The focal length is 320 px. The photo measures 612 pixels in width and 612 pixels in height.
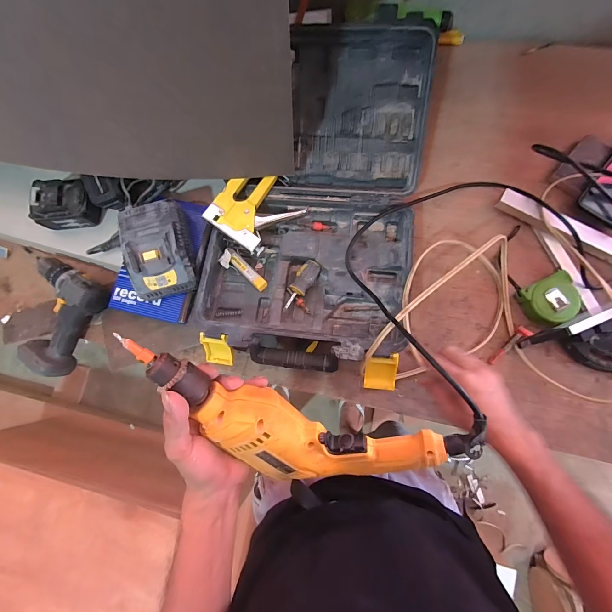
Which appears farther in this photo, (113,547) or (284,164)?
(113,547)

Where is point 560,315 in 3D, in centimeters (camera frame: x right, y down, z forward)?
(39.9, 1.5, 50.0)

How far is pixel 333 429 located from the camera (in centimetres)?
133.6

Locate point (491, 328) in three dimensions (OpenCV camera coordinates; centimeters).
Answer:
(31.3, 3.8, 54.0)

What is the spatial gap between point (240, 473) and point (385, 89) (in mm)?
602

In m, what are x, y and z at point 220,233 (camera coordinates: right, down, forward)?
(-0.148, -0.125, 0.552)

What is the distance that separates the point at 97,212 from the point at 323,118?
455 millimetres

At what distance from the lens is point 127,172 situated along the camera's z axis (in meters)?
0.530

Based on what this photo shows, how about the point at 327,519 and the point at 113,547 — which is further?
the point at 113,547

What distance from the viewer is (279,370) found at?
1.852ft

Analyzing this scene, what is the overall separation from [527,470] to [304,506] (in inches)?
11.13

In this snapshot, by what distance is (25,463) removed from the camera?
1021 mm

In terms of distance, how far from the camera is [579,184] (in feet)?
1.779

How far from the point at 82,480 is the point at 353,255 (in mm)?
1127

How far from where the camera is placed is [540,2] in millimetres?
539

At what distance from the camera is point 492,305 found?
1.785 feet

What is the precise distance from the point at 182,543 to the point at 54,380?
1556 millimetres

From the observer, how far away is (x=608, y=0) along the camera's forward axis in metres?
0.511

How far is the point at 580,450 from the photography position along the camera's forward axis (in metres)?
0.501

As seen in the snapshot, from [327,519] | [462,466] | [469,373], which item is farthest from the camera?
[462,466]

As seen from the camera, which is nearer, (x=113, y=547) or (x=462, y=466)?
(x=113, y=547)

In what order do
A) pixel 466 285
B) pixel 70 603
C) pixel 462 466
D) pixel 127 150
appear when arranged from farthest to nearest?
pixel 462 466 → pixel 70 603 → pixel 466 285 → pixel 127 150

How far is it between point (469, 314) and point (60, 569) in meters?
1.240
